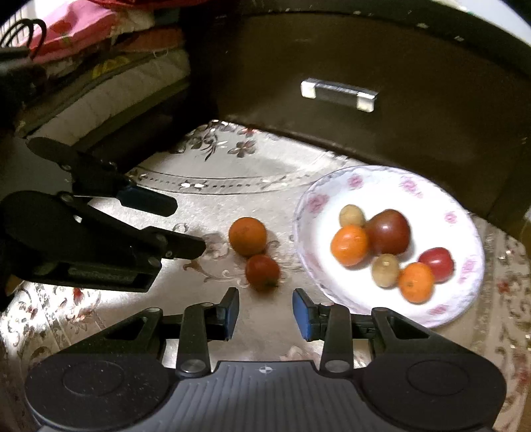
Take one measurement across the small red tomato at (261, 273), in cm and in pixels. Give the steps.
Physical size ≈ 2.9 cm
Opposite edges: (245, 273), (280, 273)
Apparent size = 280 − 245 = 35 px
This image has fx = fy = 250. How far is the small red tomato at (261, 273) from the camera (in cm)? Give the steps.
Depth = focal length × physical size ÷ apparent size = 250 × 2.9 ÷ 35 = 20.7 cm
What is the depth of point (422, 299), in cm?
15.7
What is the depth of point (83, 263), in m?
0.09
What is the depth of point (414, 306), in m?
0.16
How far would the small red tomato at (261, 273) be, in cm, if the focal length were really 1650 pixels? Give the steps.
Depth = focal length × physical size ÷ apparent size = 1650 × 2.9 ÷ 35 = 136.7 cm
